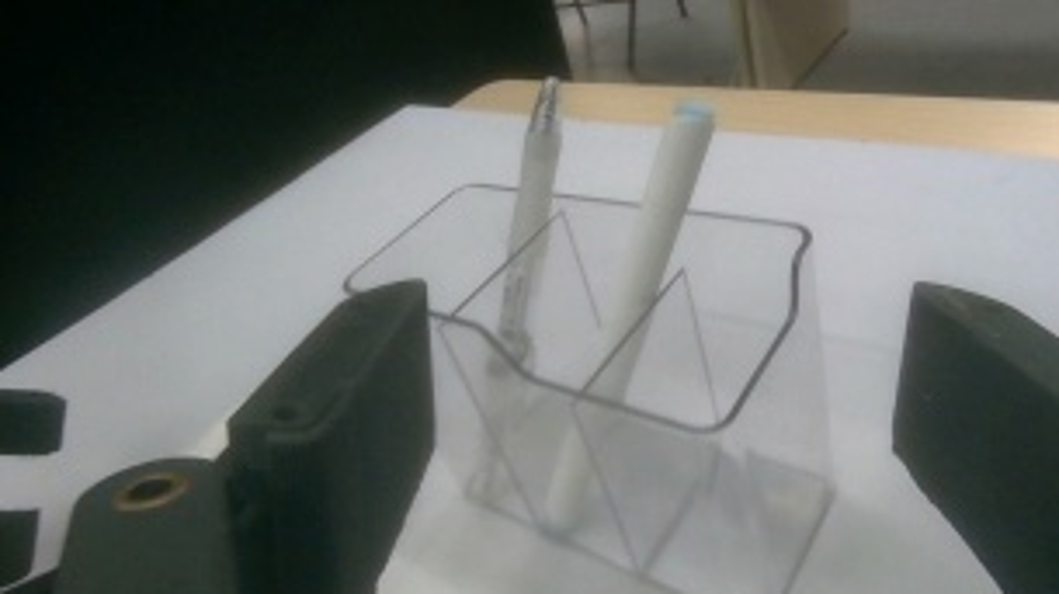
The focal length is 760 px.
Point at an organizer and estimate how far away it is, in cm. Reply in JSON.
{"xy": [664, 470], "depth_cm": 18.8}
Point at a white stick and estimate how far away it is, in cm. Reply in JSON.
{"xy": [692, 130], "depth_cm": 19.5}
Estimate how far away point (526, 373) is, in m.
0.20
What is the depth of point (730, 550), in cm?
19.8
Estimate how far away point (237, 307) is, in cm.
44.5
